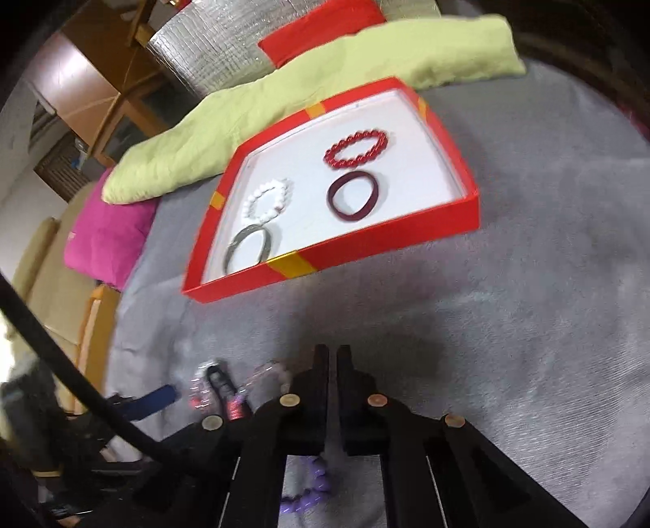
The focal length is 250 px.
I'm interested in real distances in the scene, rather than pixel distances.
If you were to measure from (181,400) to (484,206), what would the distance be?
303 mm

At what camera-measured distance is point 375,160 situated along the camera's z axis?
0.659ft

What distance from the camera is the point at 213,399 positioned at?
0.17 metres

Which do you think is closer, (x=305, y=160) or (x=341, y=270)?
(x=341, y=270)

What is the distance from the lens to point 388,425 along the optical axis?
68 mm

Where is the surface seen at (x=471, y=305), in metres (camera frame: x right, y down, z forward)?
(0.077, 0.011, 0.120)

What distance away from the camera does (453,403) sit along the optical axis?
10.2 cm

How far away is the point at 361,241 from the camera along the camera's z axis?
0.15 m

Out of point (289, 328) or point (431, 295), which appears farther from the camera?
point (289, 328)

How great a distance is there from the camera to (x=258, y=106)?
0.31 meters

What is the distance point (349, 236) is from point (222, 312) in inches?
5.55

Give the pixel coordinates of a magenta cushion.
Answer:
(106, 235)

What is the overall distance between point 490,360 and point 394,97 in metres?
0.32

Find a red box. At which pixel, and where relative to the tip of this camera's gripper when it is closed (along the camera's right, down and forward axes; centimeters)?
(389,240), offset (3.6, -6.5, 1.9)

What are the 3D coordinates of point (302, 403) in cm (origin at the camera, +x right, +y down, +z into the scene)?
(-0.9, 4.1, 8.1)

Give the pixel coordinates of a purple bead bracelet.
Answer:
[308, 491]

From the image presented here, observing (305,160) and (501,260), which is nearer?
(501,260)

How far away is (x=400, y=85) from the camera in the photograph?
0.23m

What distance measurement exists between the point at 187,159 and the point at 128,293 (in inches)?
11.83

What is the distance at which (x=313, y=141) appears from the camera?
27.3cm
